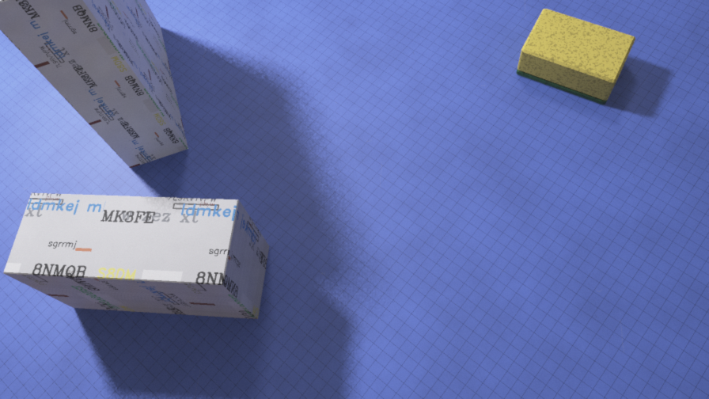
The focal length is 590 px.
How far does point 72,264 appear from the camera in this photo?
1.372 feet

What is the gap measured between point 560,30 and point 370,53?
18.0 centimetres

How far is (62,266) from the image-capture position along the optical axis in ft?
1.37

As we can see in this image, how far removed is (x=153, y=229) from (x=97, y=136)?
211mm

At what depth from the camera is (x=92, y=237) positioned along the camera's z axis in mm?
426

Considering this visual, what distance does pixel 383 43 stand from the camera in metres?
0.59

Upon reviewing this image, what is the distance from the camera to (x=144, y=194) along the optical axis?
548 mm

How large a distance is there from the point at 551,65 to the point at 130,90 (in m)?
0.36

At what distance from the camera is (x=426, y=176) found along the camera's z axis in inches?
20.67

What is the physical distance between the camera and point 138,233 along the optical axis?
1.388 ft

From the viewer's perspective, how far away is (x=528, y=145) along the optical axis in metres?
0.53

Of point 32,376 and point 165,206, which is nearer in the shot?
point 165,206

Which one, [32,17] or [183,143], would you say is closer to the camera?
[32,17]

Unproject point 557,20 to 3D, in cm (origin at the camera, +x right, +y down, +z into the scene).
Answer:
(18.6, -16.4, 53.9)

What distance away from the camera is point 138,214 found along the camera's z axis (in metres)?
0.43

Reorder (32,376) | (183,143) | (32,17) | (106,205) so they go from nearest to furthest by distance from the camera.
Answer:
(32,17) → (106,205) → (32,376) → (183,143)

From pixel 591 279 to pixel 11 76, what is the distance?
611 mm

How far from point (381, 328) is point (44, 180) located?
0.36 meters

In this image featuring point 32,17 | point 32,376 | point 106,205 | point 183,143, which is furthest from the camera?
point 183,143

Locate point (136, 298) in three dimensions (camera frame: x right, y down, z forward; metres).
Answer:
(-0.169, 0.077, 0.457)

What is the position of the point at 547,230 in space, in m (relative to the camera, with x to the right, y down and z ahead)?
(0.161, 0.026, 0.492)

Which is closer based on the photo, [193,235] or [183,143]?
[193,235]

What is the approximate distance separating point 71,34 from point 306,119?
22.0 centimetres
